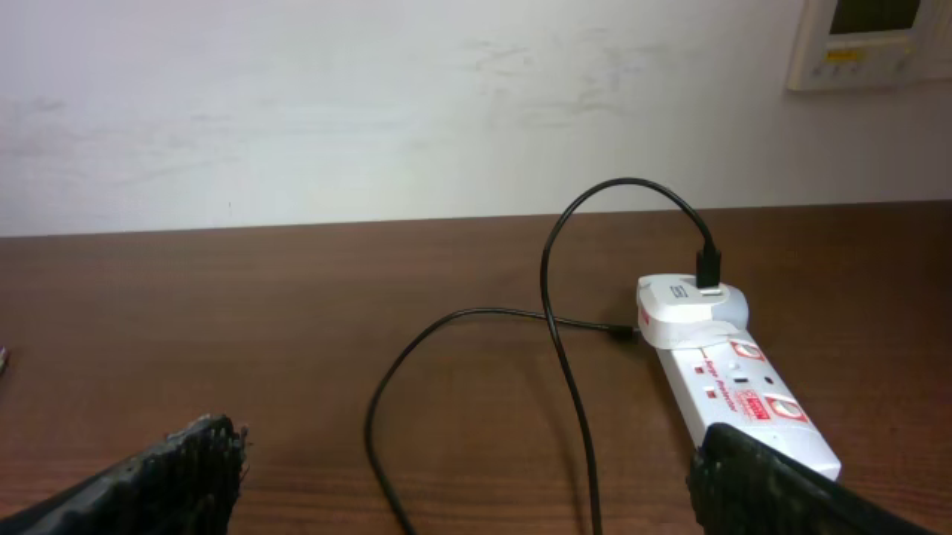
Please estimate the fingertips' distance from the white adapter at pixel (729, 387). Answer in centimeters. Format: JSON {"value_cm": 27}
